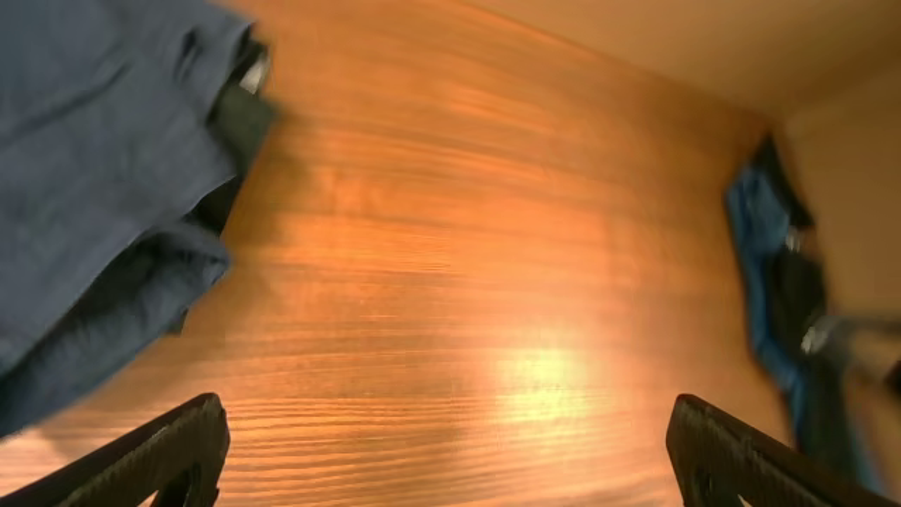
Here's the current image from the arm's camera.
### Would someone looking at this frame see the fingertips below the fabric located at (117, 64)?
yes

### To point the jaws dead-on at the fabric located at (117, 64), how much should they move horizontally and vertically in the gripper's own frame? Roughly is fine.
left 0.21 m / up 0.05 m

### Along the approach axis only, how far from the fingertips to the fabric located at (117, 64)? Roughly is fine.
0.24 m

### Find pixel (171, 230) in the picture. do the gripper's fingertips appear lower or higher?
lower

